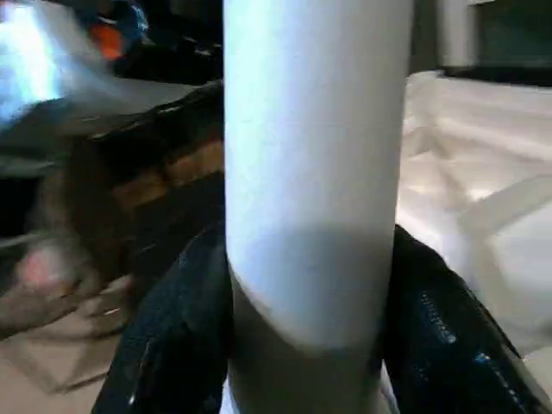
How far does the surface at (358,203) lie from the point of view of this shot? -> ~0.067 meters
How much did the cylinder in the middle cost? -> Can't tell from the photo.
Report the depth value at the point seen at (311,129). -> ~0.062 meters
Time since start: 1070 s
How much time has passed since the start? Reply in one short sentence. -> 1070 seconds have passed since the start.
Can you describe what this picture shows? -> A smooth, pale cylinder stands upright between two dark gripper fingers, with a blurry, cluttered background and white molded-looking material on the right.
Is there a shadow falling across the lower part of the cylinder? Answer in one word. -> Yes
